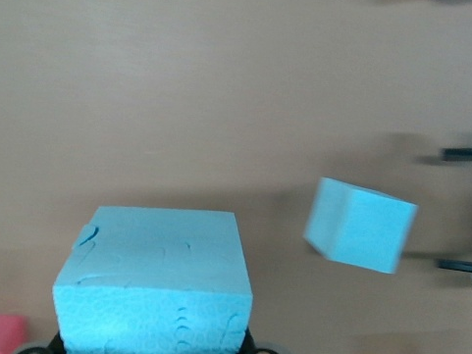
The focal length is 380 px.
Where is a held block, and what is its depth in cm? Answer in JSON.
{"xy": [150, 281], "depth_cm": 11.3}
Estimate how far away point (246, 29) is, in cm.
33.3
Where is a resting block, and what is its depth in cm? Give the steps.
Pixel: (359, 225)
Edges: (310, 212), (405, 241)
Size in pixels = √((405 − 310)² + (241 − 212)²) = 99 px
Physical size ≈ 8.4 cm
Distance from the camera = focal length × physical size ÷ size in pixels = 380 × 8.4 ÷ 99 = 32.2 cm
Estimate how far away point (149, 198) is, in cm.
35.6
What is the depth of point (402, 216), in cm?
29.8
